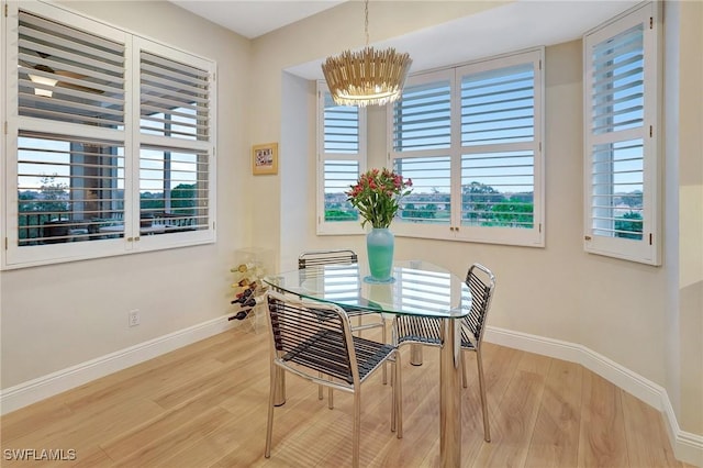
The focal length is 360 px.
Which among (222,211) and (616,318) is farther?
(222,211)

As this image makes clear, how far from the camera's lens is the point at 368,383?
247 centimetres

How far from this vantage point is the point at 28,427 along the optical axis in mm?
2018

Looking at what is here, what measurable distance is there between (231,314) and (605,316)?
3169 millimetres

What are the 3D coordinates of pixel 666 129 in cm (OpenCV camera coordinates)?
(178, -59, 204)

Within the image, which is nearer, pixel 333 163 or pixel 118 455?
pixel 118 455

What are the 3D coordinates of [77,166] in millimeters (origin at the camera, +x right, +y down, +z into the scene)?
(-1820, -449, 2389)

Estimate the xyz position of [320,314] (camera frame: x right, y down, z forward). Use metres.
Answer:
(-0.13, 0.34, 1.51)

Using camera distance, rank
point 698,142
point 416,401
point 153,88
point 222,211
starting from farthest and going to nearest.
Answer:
point 222,211 → point 153,88 → point 416,401 → point 698,142

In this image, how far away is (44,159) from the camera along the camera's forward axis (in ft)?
7.38

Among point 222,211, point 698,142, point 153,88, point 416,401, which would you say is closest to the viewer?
point 698,142

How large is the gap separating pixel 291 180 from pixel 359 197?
1580 millimetres

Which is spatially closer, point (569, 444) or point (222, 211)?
point (569, 444)

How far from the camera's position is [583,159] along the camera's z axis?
2682 millimetres

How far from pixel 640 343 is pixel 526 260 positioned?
926mm

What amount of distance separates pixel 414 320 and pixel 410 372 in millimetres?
609

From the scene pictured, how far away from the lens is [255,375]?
2.61 meters

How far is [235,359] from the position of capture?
9.36 feet

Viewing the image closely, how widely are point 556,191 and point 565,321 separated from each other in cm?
103

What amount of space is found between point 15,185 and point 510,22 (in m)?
3.32

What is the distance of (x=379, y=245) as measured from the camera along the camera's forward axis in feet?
7.07

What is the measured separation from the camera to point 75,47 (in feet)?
7.80

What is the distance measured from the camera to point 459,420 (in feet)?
5.22
